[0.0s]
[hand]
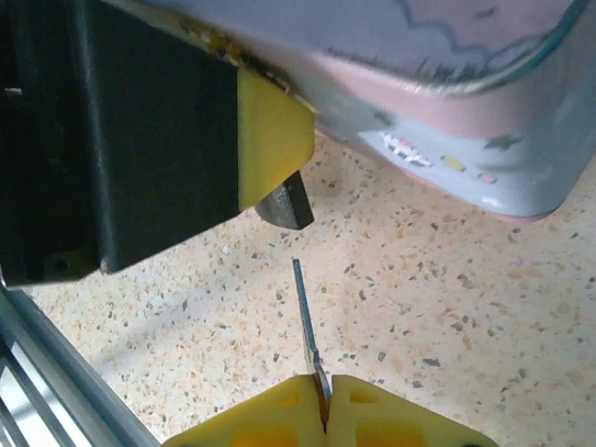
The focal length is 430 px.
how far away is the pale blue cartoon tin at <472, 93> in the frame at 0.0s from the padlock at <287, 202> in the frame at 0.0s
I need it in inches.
3.7 in.
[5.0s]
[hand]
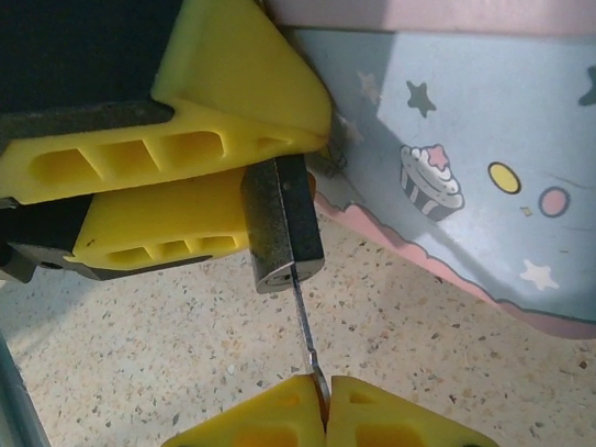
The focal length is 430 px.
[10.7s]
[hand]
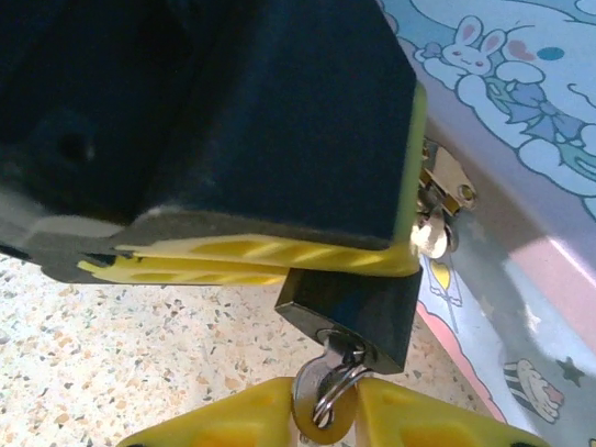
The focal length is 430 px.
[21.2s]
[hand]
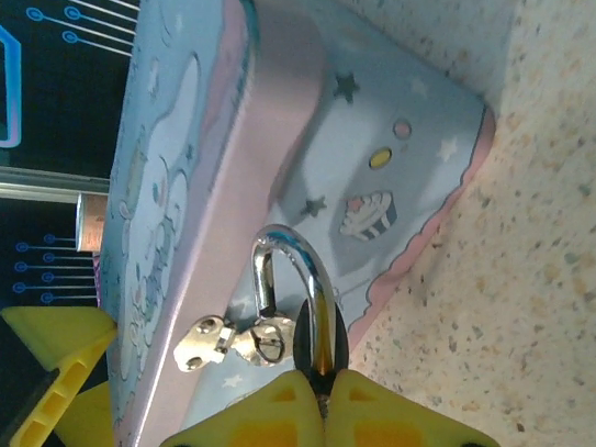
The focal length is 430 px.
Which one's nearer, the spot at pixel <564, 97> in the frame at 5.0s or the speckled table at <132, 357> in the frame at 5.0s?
The spot at pixel <564, 97> in the frame at 5.0s.
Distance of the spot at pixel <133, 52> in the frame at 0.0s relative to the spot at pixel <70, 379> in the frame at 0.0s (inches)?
9.3 in.
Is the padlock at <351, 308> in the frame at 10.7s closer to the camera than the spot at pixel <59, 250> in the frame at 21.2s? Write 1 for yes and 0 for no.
1
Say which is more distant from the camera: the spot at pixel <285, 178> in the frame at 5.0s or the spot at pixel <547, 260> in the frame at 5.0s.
The spot at pixel <285, 178> in the frame at 5.0s.
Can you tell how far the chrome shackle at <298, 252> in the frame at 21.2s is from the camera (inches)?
3.6 in.
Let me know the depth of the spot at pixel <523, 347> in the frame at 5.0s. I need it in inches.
5.2 in.
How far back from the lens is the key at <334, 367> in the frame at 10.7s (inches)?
3.4 in.
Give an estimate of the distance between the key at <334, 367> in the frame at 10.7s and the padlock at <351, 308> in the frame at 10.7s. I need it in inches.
0.5 in.
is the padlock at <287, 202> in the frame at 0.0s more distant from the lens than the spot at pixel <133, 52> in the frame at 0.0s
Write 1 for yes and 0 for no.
1
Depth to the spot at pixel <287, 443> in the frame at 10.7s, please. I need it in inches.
2.8 in.
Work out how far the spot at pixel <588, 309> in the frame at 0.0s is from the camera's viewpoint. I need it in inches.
4.5 in.
